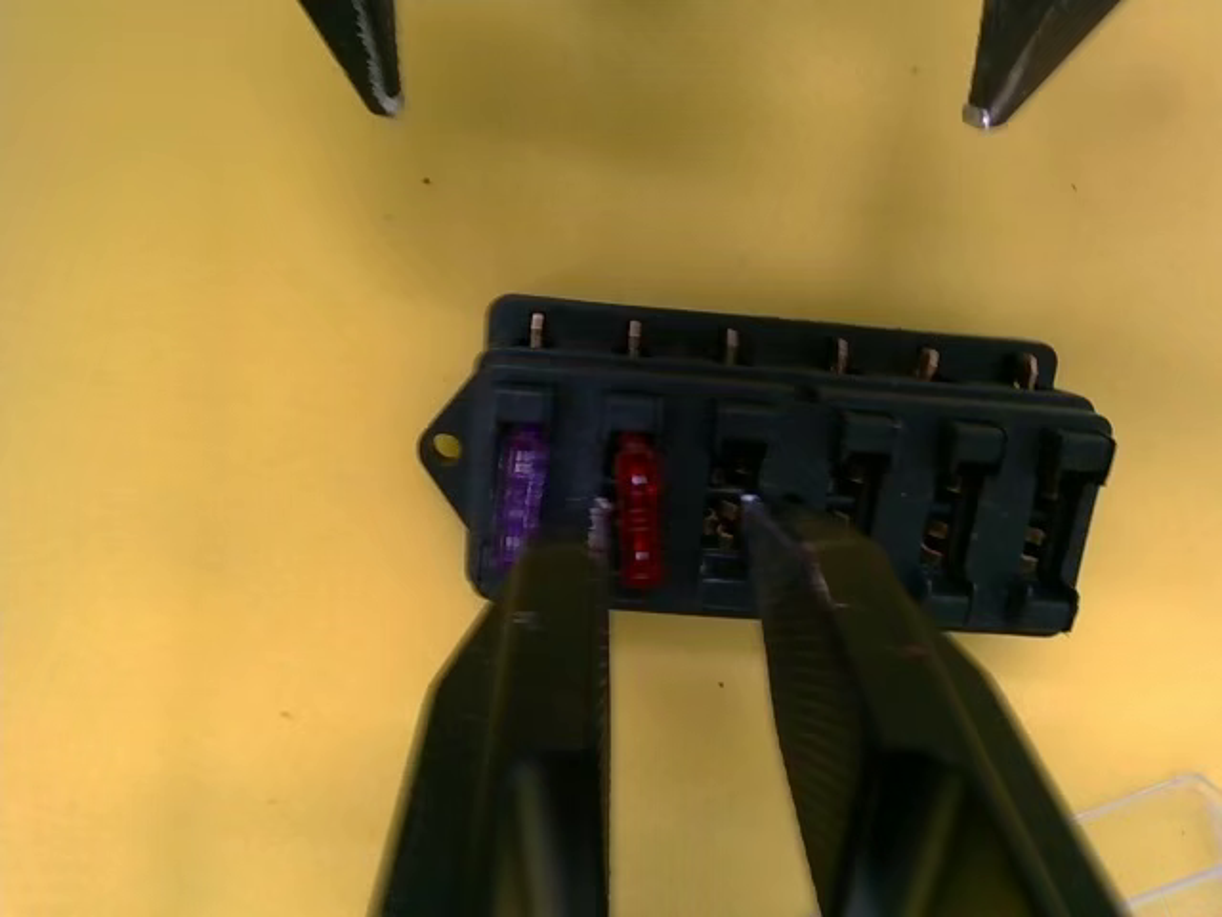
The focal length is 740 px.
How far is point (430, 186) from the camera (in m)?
0.113
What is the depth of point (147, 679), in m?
0.117
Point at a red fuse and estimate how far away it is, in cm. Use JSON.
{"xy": [638, 505], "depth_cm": 10.0}
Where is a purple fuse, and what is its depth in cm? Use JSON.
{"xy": [516, 501], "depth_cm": 10.0}
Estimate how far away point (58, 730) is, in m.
0.117
